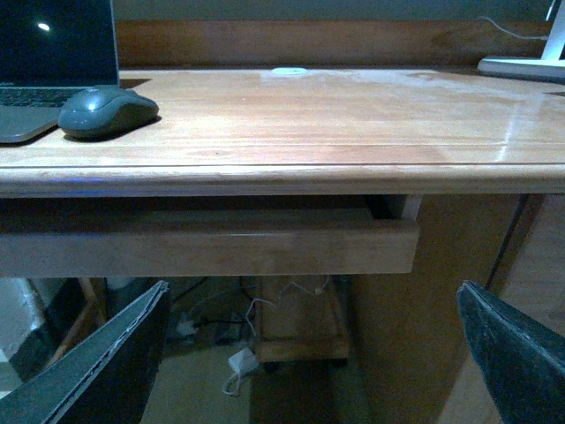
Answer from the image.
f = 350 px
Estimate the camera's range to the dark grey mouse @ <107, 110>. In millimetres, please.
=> 312 mm
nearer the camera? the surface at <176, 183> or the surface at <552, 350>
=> the surface at <552, 350>
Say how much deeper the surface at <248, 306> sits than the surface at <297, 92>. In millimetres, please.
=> 883 mm
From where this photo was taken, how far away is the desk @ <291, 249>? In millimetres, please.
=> 309 mm
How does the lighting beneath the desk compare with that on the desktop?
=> The area beneath the desk is noticeably darker than the desktop.
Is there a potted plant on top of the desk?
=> No, there is not.
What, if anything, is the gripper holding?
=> Nothing
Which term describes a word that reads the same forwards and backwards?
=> A palindrome
